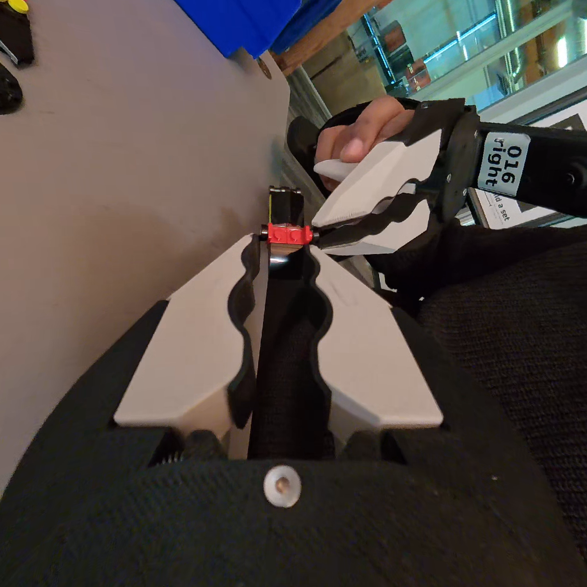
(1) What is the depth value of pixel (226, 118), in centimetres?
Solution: 30.0 cm
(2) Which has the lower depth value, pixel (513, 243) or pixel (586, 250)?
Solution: pixel (586, 250)
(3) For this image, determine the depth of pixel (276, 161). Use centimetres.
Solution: 37.1 cm
